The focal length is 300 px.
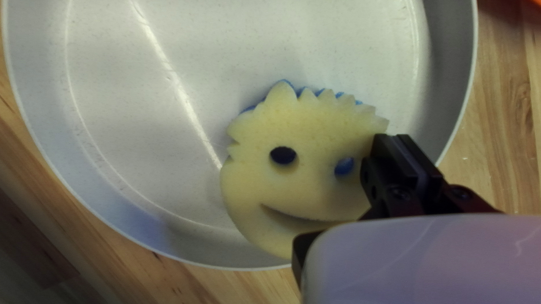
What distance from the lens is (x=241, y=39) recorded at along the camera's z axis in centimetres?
17.6

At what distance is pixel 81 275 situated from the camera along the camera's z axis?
23.6 cm

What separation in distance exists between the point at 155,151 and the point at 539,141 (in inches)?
10.57

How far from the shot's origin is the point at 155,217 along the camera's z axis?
0.687 ft

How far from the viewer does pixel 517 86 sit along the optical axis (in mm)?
200

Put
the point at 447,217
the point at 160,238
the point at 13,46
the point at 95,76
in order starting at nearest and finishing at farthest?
the point at 447,217, the point at 13,46, the point at 95,76, the point at 160,238

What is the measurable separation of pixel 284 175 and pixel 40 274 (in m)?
0.214

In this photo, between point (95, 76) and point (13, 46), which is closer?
point (13, 46)

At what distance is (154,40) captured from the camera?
0.173 m

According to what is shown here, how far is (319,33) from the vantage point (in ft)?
0.580

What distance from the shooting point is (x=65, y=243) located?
224 mm

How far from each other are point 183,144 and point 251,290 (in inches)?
5.47

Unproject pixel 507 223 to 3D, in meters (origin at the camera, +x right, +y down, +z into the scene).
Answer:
(0.061, 0.017, 0.078)

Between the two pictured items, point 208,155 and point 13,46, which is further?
point 208,155

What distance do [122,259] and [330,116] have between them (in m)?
0.193

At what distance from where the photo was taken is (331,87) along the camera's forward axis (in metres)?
0.189

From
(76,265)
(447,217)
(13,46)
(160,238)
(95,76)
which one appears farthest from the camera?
(76,265)

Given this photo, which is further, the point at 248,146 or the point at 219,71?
the point at 219,71

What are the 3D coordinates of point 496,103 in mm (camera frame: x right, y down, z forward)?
(152, -37, 203)

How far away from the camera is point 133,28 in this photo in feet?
0.555

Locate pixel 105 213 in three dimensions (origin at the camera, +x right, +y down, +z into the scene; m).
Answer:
(-0.102, 0.035, 0.187)

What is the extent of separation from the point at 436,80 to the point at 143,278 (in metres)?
0.256
